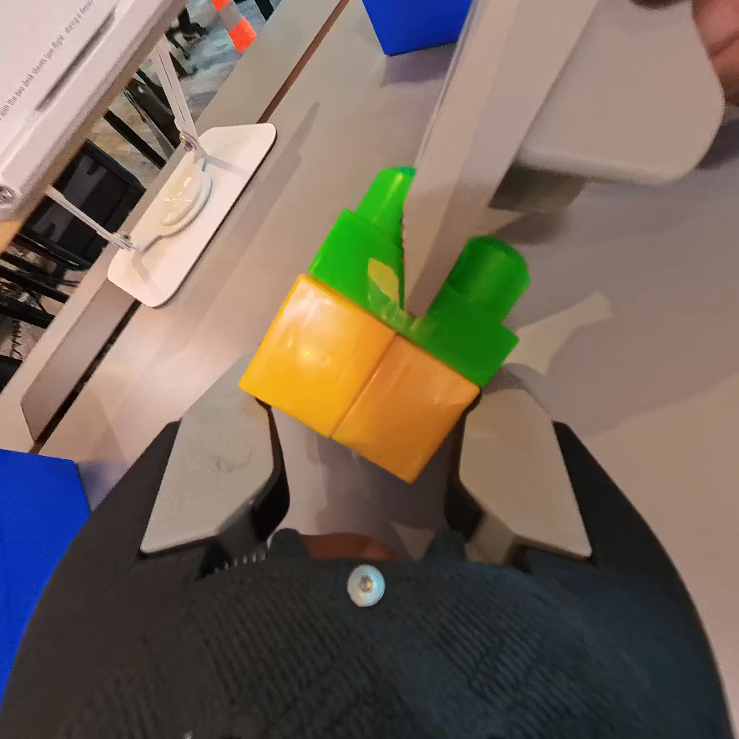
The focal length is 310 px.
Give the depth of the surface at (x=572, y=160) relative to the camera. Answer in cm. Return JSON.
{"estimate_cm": 6.9}
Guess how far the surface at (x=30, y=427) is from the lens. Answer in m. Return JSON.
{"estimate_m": 0.330}
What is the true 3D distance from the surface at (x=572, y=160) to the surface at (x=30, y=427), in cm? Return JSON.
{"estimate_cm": 49.4}
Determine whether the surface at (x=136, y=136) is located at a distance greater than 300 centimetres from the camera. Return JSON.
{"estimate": false}
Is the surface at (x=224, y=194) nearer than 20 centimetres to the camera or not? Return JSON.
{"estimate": false}
